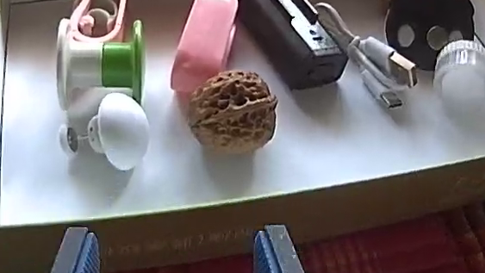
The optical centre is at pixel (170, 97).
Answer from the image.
Tell me the x, y and z of the walnut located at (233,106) as seen from the camera, in cm, with x right, y down, z forward. -> (2.0, 0.0, 17.6)
With the camera at the origin and axes x right, y down, z forward, what are the coordinates of the pink clip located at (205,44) in cm? -> (1.2, -2.3, 19.9)
